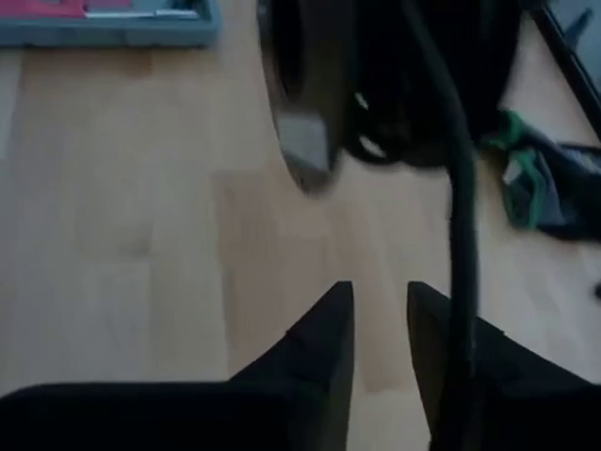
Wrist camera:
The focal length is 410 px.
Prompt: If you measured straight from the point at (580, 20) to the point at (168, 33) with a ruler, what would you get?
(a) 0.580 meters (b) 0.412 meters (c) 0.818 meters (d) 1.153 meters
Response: (a) 0.580 meters

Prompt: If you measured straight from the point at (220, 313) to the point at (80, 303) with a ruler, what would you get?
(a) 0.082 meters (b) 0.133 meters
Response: (a) 0.082 meters

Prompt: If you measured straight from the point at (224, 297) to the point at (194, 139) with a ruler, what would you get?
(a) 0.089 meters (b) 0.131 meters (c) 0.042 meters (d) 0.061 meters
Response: (b) 0.131 meters

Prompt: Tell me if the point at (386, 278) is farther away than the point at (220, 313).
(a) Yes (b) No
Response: (a) Yes

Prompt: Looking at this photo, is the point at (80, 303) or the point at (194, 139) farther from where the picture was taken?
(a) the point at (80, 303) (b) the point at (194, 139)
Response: (b) the point at (194, 139)

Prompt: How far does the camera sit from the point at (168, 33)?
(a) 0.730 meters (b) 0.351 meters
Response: (b) 0.351 meters

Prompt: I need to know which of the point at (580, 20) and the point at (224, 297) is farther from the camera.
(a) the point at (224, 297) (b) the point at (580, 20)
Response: (b) the point at (580, 20)

